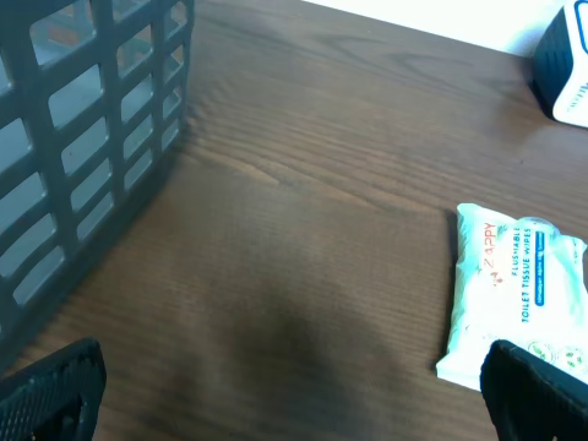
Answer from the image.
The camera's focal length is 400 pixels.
Verify: the spot at pixel (112, 304) has smaller depth from the camera than the spot at pixel (44, 128). Answer in JSON.
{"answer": false}
What distance separates the spot at pixel (174, 312) from the camera (inches)? Round it. Answer in JSON.
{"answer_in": 9}
Camera distance of the spot at pixel (306, 414) (inches)? Round it. Answer in JSON.
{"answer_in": 8}
Taking depth into account, what's the distance between the spot at pixel (243, 417) and the spot at pixel (112, 304) (inches)? Round it. Answer in JSON.
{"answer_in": 4}
From where the camera stands, is the spot at pixel (578, 223) or the spot at pixel (145, 145) closer? Answer in JSON.
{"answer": "spot at pixel (145, 145)"}
distance from camera to the spot at pixel (243, 417) (inches)? Round it. Answer in JSON.
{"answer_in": 8}
Compute the norm of the vector from the spot at pixel (306, 414) to the spot at pixel (145, 145). Answer in inches. Round it. Answer in JSON.
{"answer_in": 6}
